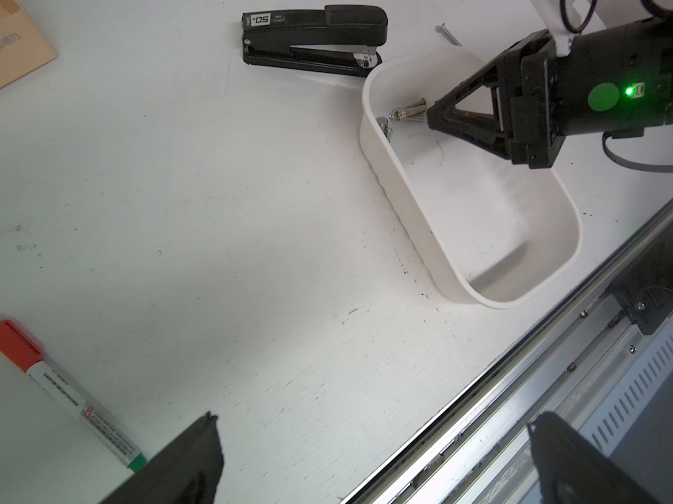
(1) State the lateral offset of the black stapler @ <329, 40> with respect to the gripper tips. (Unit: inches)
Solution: 2.1 in left
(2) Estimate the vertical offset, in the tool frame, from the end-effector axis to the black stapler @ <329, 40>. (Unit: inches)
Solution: 4.6 in up
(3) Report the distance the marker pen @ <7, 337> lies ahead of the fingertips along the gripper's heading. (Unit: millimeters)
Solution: 112 mm
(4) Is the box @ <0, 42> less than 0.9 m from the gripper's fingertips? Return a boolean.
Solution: True
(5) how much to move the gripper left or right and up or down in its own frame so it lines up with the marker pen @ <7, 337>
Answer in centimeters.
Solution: 26.2 cm left, then 6.7 cm down
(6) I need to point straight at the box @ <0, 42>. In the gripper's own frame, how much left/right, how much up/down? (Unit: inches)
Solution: 11.6 in left, then 4.3 in up
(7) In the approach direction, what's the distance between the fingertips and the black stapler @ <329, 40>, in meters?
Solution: 0.331 m
